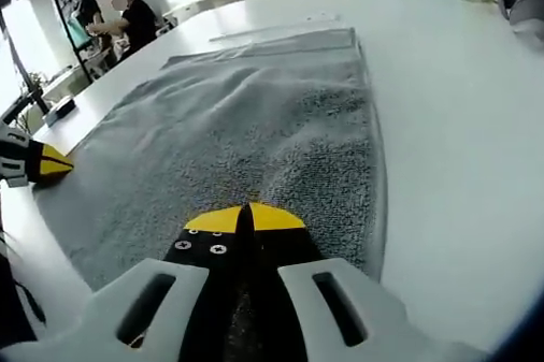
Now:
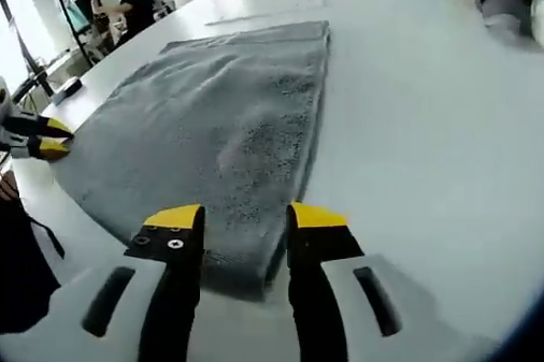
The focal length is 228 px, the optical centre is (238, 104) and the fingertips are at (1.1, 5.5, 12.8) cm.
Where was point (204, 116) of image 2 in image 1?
[222, 142]
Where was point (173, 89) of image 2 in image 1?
[179, 110]
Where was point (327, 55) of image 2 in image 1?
[364, 65]
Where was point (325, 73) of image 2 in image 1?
[369, 85]
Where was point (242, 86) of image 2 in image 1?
[268, 104]
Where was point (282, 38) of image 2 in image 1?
[305, 48]
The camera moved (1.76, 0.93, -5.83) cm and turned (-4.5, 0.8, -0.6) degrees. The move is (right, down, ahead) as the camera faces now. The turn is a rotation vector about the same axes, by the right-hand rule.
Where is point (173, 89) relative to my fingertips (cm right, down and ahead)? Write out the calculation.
Match in image 1: (179, 110)
Lens distortion: small
Without the rotation = (179, 110) rotated by (4.5, -0.8, 0.6) degrees = (176, 91)
Parallax in x = 176 - 173 = 3 px, too small to triangulate
Estimated depth: about 30.2 cm
Right of the camera: about -8.9 cm
Down from the camera: about -2.1 cm
From the fingertips = (right, down, depth) - fingertips = (-8.9, -2.1, 30.2) - (1.1, 5.5, 12.8) = (-10.0, -7.6, 17.4) cm
Would closing now pinch that exact spot? no
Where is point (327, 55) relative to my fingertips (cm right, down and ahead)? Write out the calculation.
Match in image 1: (364, 65)
Lens distortion: too large to triangulate
Estimated depth: about 26.1 cm
Right of the camera: about 10.9 cm
Down from the camera: about -6.1 cm
From the fingertips = (right, down, depth) - fingertips = (10.9, -6.1, 26.1) - (1.1, 5.5, 12.8) = (9.8, -11.6, 13.3) cm
Would closing now pinch that exact spot? no
